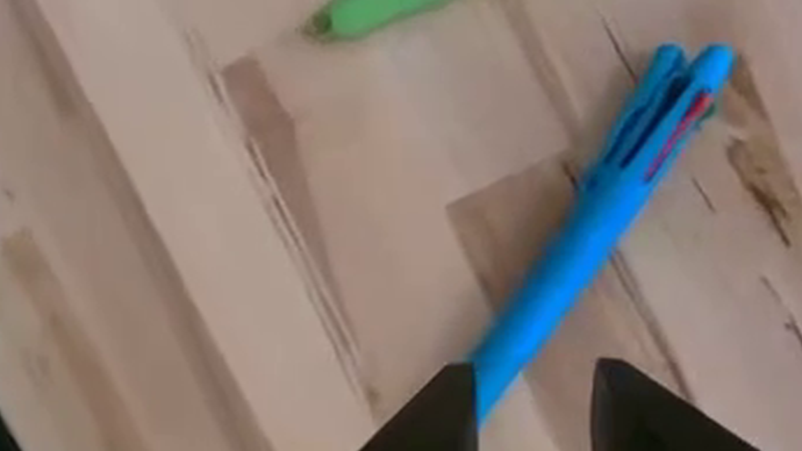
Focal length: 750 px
**Question:** If I push the blue pen located at (668, 108) from its left side, will it move toward the centre or away from the centre of the photo? Format: JSON
**Answer:** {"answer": "away from the centre"}

**Question:** Working rightmost-first in the camera view, which should be grasped before the other, the blue pen located at (668, 108) or the green pen located at (359, 12)? Format: JSON
**Answer:** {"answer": "the blue pen"}

**Question:** Which side of the photo, top or bottom, should a crop start from so that the blue pen located at (668, 108) disappears before the green pen located at (359, 12)? Format: JSON
**Answer:** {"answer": "bottom"}

